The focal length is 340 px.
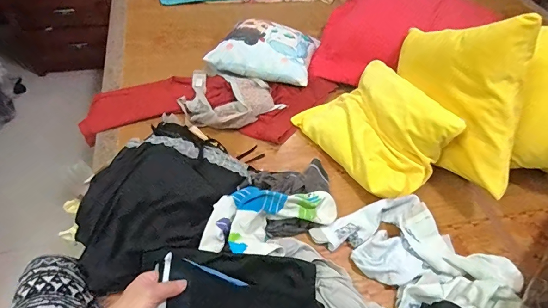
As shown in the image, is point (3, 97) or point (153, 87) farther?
point (3, 97)

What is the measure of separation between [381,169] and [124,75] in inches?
30.58

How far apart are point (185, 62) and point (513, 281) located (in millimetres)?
1032

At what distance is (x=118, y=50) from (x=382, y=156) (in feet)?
2.778

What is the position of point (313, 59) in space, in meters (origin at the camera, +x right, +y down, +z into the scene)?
(0.121, -0.290, 1.067)

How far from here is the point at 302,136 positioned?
0.914 m

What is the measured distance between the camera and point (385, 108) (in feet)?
2.697

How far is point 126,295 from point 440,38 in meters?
0.797

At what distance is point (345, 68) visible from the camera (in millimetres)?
1041

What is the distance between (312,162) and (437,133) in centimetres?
27.5

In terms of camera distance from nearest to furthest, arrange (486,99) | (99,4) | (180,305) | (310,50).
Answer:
(180,305)
(486,99)
(310,50)
(99,4)

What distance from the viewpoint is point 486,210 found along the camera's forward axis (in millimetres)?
799

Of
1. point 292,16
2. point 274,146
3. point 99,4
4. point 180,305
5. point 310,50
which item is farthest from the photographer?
point 99,4

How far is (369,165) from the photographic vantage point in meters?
0.776

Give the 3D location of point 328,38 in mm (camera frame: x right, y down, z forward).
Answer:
(172, -364, 1090)

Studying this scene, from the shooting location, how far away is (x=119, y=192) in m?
0.673

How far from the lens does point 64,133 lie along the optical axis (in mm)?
1589

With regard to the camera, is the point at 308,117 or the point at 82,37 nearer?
the point at 308,117

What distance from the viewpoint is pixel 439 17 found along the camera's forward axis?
0.981 metres

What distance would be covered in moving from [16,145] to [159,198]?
1195mm

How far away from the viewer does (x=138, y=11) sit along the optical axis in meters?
1.219

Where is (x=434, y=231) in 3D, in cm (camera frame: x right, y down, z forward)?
(34.1, 16.4, 72.9)

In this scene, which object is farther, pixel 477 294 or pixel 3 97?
pixel 3 97
